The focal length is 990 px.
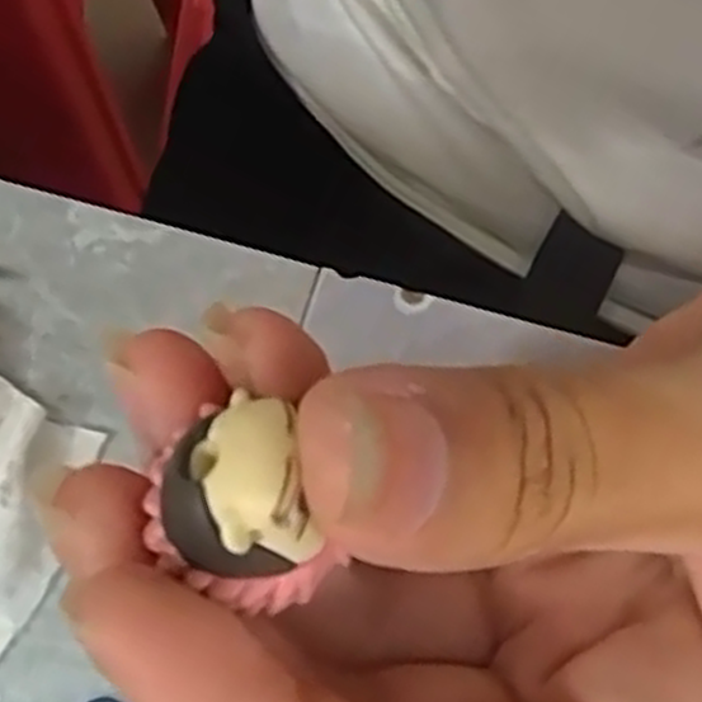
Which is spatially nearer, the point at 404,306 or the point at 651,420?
the point at 651,420

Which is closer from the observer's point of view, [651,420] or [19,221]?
[651,420]

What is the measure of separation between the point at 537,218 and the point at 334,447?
25.0 cm

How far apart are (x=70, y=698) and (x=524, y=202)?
0.223 metres

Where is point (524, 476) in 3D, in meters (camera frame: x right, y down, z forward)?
(0.016, 0.012, 0.091)

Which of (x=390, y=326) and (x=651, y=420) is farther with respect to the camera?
(x=390, y=326)

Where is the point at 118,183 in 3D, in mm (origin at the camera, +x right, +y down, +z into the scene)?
(-162, -115, 710)

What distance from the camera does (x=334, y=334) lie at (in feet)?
0.540

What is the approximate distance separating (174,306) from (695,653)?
99 millimetres

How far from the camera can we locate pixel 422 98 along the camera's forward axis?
33.7 centimetres

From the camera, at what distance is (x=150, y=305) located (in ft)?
0.543

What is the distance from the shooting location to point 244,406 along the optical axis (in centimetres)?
8.8

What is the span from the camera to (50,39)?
60.5cm

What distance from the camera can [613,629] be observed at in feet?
0.372

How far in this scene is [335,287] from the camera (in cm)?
16.8

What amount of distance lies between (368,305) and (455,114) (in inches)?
7.06

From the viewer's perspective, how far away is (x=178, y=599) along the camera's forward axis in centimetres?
8.3

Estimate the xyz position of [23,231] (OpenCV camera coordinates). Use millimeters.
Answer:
(-55, -20, 170)

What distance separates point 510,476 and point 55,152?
59.9 cm

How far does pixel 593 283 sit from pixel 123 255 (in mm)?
181

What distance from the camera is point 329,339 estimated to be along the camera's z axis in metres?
0.164
